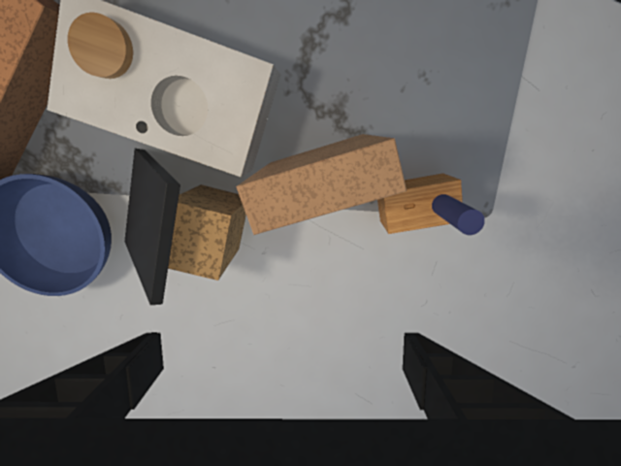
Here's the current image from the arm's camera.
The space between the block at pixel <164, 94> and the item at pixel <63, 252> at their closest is 6.5 cm.
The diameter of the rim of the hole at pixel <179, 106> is 4.7 cm.
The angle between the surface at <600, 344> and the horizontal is 0°.
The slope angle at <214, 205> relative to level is 90°.
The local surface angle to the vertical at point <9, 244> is 24°.
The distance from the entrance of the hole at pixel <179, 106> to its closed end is 2.0 cm.
